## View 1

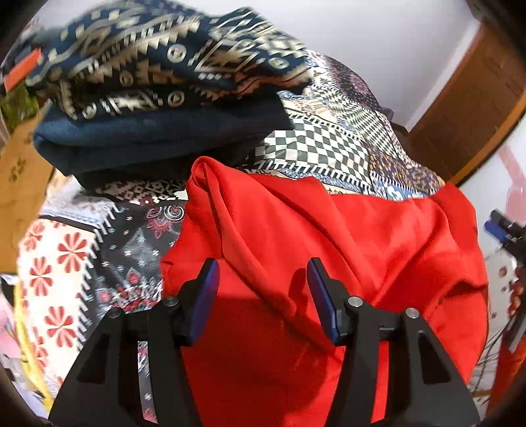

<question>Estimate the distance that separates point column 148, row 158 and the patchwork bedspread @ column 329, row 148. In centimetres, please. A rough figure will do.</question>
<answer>Roughly 24 cm</answer>
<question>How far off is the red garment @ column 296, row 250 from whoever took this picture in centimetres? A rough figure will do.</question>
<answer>Roughly 14 cm</answer>
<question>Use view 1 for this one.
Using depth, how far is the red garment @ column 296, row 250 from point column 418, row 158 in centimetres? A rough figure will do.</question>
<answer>Roughly 218 cm</answer>
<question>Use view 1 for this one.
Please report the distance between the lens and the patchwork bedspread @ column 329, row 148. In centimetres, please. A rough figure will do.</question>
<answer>Roughly 27 cm</answer>
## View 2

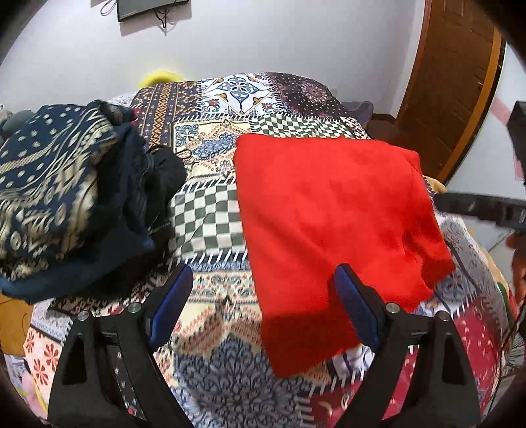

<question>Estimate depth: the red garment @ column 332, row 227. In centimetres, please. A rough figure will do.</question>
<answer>Roughly 15 cm</answer>
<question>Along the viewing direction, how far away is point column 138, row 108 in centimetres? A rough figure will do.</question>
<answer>Roughly 36 cm</answer>
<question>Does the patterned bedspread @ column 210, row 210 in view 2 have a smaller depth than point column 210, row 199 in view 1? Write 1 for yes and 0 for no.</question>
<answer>0</answer>
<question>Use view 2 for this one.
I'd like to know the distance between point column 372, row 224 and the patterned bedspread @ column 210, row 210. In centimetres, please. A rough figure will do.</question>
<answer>Roughly 17 cm</answer>
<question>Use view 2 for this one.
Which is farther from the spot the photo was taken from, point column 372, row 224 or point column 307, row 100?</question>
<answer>Point column 307, row 100</answer>
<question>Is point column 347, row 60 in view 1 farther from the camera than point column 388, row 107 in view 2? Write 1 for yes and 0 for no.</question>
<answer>0</answer>
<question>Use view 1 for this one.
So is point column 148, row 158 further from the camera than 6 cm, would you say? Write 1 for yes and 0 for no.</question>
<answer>1</answer>
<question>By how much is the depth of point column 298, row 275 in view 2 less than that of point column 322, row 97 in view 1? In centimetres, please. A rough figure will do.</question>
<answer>28 cm</answer>
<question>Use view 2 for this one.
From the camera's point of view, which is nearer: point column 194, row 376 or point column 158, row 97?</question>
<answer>Point column 194, row 376</answer>
